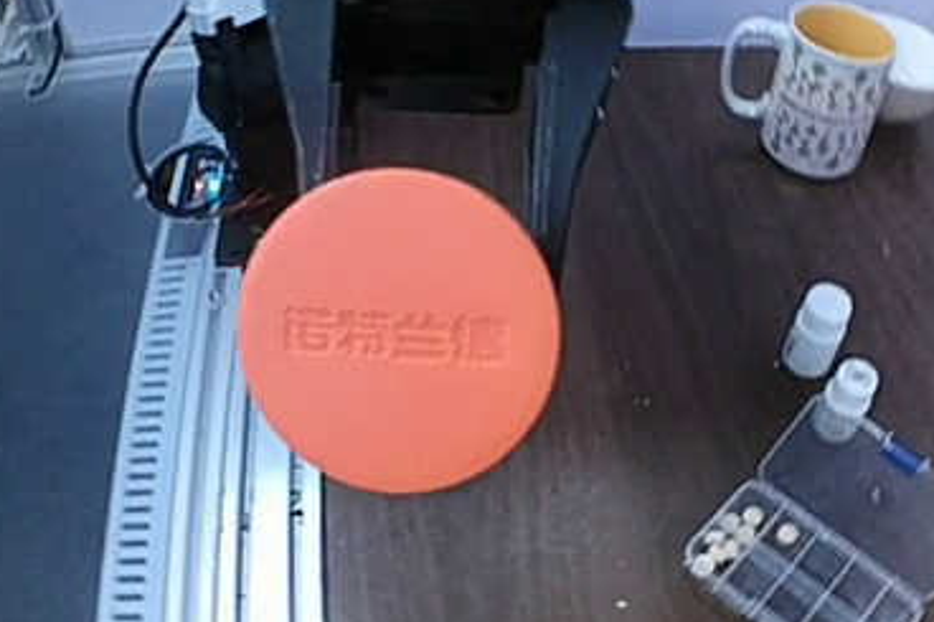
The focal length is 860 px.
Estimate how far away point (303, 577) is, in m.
0.428
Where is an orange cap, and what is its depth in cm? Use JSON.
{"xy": [402, 321], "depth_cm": 13.0}
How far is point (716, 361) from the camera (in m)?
0.546
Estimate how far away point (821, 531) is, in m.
0.457
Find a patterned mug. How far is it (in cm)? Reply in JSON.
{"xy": [818, 110], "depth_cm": 62.3}
